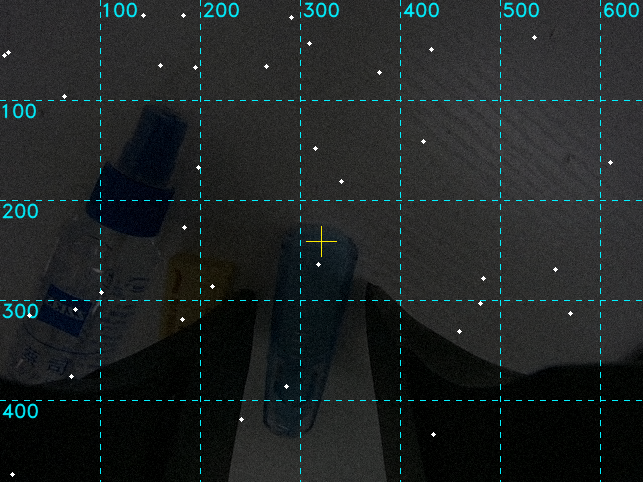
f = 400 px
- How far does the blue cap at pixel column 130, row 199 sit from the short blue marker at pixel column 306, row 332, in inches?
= 2.8
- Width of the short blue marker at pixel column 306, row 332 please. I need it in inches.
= 0.9
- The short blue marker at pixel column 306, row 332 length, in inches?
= 3.2
